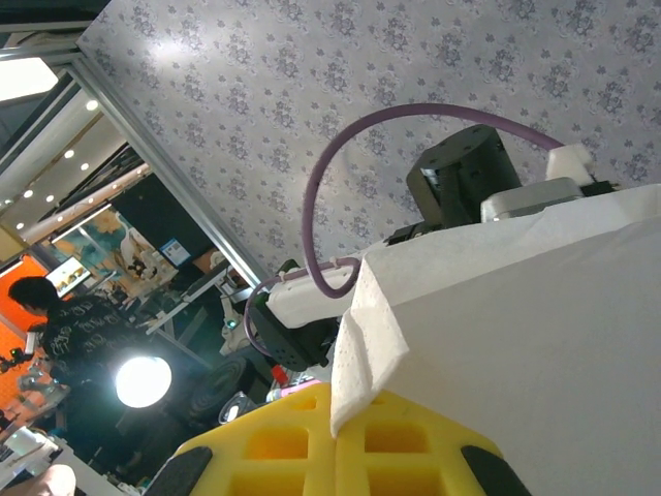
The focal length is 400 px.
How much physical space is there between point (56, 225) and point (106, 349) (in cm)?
212.5

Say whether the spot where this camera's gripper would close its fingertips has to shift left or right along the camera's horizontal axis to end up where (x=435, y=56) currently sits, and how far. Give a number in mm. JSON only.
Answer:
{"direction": "right", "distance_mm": 163}

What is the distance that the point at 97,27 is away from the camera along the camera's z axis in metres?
0.707

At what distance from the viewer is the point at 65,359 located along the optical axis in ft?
7.890

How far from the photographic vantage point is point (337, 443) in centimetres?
6.4

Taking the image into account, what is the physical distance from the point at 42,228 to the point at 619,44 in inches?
176.90

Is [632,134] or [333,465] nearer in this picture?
[333,465]

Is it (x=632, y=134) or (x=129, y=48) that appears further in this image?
(x=129, y=48)

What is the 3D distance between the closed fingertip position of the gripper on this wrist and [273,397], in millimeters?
1060

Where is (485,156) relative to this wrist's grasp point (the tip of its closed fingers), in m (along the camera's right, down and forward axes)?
(0.099, -0.095, 0.167)

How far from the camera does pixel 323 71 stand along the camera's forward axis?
0.676m

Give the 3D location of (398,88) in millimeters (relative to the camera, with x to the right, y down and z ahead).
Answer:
(110, -266, 668)

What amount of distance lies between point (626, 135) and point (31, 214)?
4.537 meters

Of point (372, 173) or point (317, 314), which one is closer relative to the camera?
point (317, 314)

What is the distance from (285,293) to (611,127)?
1.908 ft

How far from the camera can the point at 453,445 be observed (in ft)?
0.205

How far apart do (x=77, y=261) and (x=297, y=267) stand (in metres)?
4.121

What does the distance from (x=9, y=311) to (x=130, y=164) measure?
218.5 centimetres

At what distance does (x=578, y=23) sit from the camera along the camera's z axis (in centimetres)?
57.8

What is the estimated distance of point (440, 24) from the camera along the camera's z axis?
24.06 inches

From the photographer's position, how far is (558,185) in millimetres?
193

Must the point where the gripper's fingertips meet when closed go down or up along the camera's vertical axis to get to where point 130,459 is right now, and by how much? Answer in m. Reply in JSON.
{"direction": "down", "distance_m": 1.439}

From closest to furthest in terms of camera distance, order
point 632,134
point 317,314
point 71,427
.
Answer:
point 317,314 → point 632,134 → point 71,427

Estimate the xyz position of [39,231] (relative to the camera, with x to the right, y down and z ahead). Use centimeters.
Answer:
(-275.3, -15.5, 376.2)

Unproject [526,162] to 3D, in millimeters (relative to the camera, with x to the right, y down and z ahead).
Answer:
(333, -147, 687)

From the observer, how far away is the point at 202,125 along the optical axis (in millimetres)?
764

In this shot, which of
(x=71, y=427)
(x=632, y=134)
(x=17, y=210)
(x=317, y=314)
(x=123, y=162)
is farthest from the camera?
(x=123, y=162)
